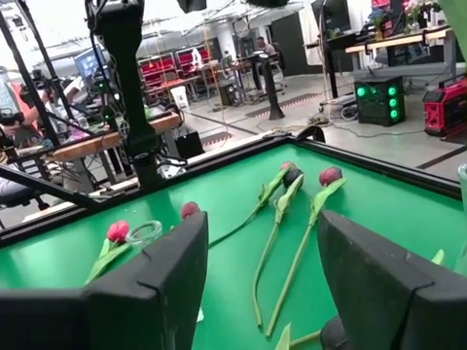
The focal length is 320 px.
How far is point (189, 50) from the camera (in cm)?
514.4
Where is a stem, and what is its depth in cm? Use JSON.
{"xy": [308, 227], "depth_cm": 43.9}
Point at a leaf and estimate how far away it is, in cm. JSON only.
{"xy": [464, 27], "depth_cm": 18.6}
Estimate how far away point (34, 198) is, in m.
2.405
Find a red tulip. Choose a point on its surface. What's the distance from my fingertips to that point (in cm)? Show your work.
Where the fingertips would meet: pixel (261, 227), depth: about 10.9 cm
Red tulip: pixel (331, 174), depth: about 53.5 cm
Forward = object depth - fingertip depth = 53.5 - 10.9 = 42.6 cm
Right of the fingertips: about 16.0 cm
Down from the fingertips: about -1.6 cm
Distance = sqrt(forward^2 + right^2 + down^2) = sqrt(42.6^2 + 16.0^2 + (-1.6)^2) = 45.5 cm
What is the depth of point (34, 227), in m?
0.703
